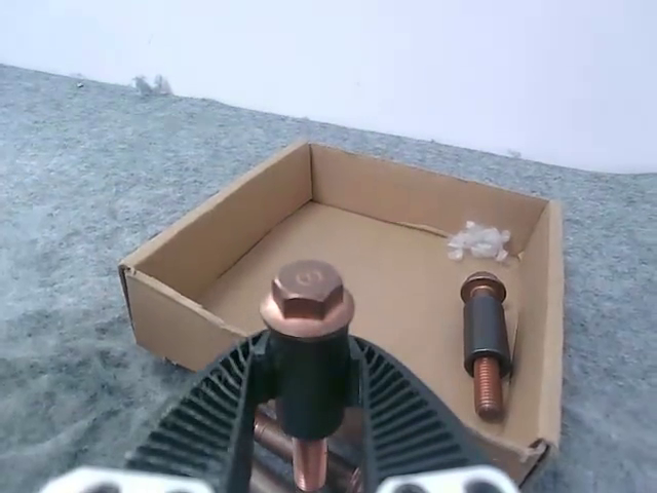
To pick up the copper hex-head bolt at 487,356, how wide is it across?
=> 1.7 centimetres
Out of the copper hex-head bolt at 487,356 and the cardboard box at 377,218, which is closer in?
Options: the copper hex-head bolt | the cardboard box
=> the copper hex-head bolt
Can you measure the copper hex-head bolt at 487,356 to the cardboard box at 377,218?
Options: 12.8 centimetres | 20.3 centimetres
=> 12.8 centimetres
